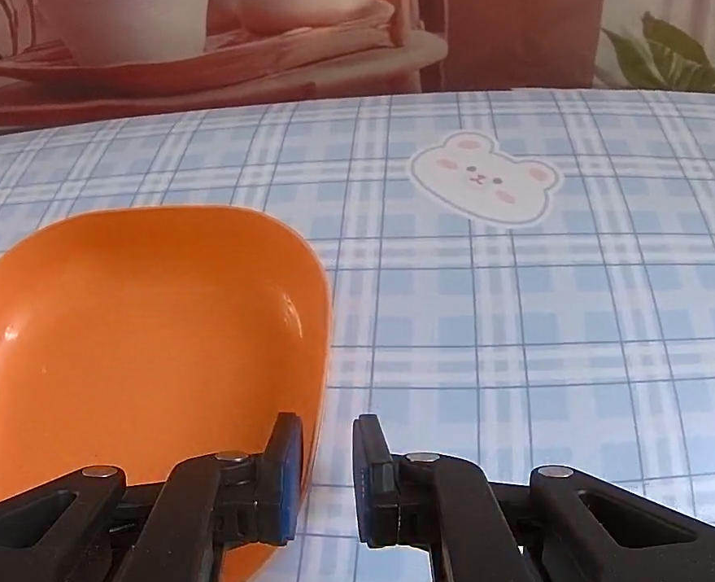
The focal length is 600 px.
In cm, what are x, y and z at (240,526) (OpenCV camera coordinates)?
(-1.8, 3.7, 9.0)

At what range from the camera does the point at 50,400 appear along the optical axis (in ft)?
0.606

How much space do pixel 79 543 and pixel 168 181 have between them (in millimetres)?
239

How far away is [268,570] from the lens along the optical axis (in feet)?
0.547

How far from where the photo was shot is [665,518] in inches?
2.85

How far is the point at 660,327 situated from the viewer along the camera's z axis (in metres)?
0.200

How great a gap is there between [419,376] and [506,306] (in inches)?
1.65

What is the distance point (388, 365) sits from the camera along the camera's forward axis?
0.205 m

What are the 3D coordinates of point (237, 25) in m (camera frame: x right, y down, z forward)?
(-0.081, -0.182, 0.385)

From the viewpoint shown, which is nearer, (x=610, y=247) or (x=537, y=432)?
(x=537, y=432)

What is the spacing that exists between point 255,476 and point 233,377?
3.31 inches

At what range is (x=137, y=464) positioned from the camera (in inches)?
6.78

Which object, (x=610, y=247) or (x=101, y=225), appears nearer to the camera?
(x=101, y=225)

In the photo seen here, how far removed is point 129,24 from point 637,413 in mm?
391

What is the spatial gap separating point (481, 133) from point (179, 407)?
0.613 ft

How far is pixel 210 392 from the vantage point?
181mm

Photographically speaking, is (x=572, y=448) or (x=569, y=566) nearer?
(x=569, y=566)

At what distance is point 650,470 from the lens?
0.555 ft

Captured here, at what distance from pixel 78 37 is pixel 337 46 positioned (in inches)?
7.54

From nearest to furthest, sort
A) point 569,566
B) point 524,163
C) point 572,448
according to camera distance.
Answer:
1. point 569,566
2. point 572,448
3. point 524,163

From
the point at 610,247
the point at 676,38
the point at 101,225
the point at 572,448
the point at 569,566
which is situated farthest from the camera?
the point at 676,38

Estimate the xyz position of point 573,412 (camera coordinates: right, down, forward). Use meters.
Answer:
(0.070, 0.039, 0.185)

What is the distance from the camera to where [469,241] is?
23.5 cm
